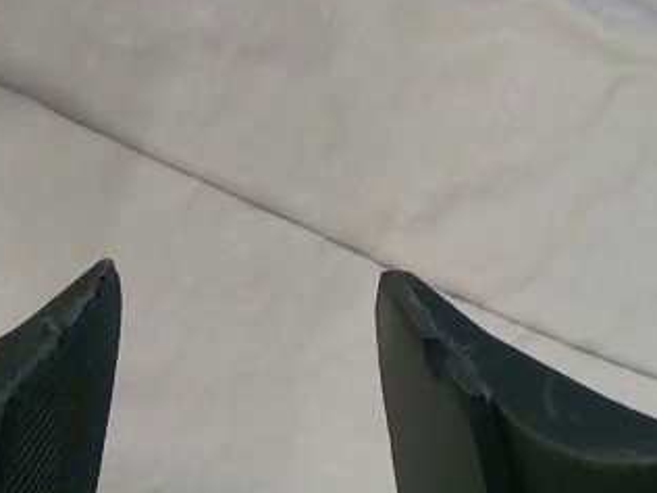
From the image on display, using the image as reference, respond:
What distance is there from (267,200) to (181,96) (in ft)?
0.151

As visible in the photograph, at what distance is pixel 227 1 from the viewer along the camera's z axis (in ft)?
0.784

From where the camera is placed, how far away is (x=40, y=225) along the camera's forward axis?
22.6cm

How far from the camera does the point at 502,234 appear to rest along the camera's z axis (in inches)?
12.91

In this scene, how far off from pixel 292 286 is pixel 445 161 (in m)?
0.075

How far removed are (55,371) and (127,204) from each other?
0.147 m

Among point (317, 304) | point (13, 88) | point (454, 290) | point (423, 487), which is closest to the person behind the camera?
point (423, 487)

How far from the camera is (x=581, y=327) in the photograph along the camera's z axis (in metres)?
0.369

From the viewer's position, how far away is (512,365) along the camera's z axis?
0.328ft

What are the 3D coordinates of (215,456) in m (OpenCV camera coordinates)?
(-0.039, 0.071, 0.280)

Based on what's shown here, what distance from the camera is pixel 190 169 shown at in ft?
0.814

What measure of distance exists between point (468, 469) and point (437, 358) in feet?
0.054

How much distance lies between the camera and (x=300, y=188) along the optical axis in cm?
27.1

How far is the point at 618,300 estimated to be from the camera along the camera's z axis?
0.380 metres

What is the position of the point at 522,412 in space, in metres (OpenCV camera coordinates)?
(0.019, 0.016, 0.084)

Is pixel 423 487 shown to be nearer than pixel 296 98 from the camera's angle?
Yes

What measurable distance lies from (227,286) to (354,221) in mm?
52

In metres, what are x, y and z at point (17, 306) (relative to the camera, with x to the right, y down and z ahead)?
(-0.089, 0.017, 0.229)

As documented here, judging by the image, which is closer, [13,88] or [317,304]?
[13,88]

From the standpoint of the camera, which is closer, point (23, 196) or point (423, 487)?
point (423, 487)

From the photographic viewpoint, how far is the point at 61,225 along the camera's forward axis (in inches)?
9.03

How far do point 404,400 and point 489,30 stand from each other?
0.680 ft

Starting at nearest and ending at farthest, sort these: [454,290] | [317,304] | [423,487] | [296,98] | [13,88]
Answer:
[423,487], [13,88], [296,98], [317,304], [454,290]
